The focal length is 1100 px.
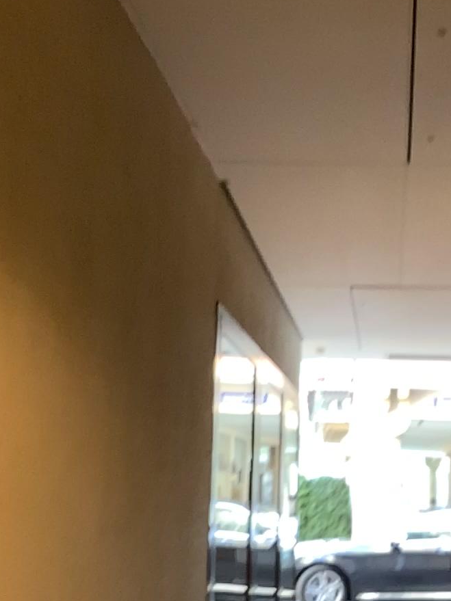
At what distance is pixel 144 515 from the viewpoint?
287 cm

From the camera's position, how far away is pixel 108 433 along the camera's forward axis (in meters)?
2.55

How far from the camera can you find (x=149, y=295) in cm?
291

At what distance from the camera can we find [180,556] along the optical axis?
3369 millimetres

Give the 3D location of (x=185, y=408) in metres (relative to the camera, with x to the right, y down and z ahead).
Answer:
(-0.13, 0.34, 3.46)

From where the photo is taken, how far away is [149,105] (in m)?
2.93

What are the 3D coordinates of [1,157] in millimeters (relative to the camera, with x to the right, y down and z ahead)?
(-363, -229, 1875)

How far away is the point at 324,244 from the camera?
16.6ft

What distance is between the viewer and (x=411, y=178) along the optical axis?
384 cm

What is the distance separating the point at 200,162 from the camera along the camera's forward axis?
3.71 meters

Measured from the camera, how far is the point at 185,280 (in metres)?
3.43

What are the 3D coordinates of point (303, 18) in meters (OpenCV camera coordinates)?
(0.18, -0.65, 2.64)
